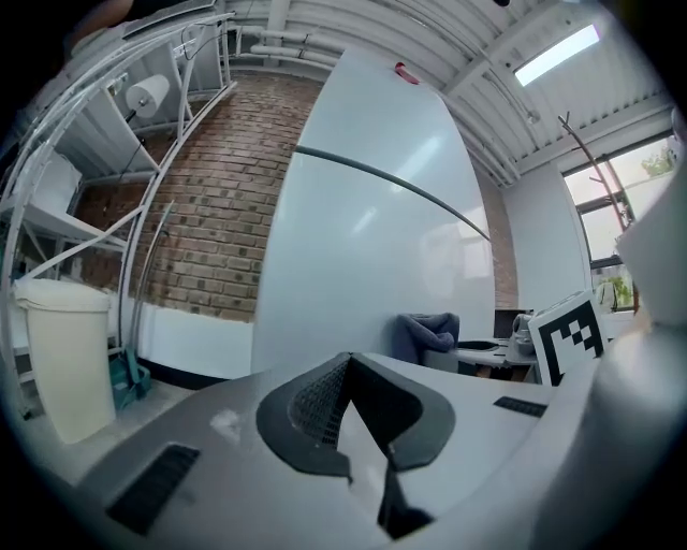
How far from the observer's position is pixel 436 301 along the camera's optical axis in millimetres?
236

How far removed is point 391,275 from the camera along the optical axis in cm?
20.7

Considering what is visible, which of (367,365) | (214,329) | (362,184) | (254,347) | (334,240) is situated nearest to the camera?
(367,365)

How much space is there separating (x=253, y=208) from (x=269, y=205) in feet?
0.275

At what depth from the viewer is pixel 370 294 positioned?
19.3 cm

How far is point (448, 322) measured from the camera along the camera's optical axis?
18.0 centimetres

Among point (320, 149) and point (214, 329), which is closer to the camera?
point (320, 149)

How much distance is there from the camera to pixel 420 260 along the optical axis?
0.753 ft

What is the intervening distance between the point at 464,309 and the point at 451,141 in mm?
519

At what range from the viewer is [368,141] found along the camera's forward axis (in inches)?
8.94

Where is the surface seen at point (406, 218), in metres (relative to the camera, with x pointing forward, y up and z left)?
(0.228, 0.084, -0.088)

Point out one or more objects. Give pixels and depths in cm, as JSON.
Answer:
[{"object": "fridge", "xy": [365, 236], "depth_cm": 20.0}, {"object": "cloth", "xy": [426, 335], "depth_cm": 16.6}]

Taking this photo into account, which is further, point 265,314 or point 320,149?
point 320,149

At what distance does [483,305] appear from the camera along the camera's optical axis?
1.014 ft

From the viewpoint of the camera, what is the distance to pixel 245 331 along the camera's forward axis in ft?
2.083

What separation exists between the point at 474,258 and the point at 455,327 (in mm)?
219

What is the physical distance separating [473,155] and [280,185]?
8.381 feet

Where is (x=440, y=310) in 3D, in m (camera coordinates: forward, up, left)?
(0.239, -0.059, -0.150)
